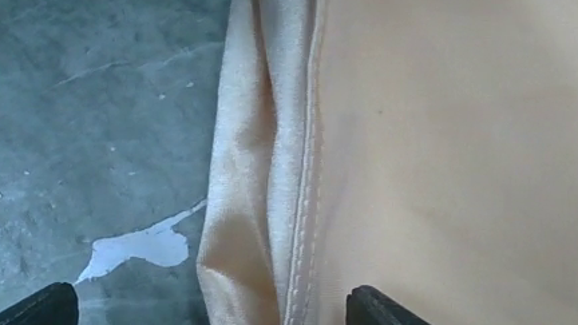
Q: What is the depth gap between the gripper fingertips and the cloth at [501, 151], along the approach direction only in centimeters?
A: 4.9 centimetres
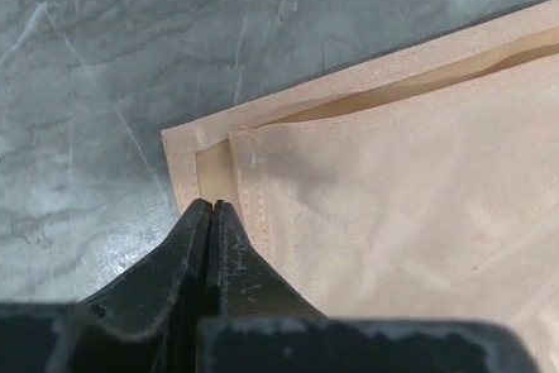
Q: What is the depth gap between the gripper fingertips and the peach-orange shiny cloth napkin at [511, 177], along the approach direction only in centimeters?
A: 2.6 centimetres
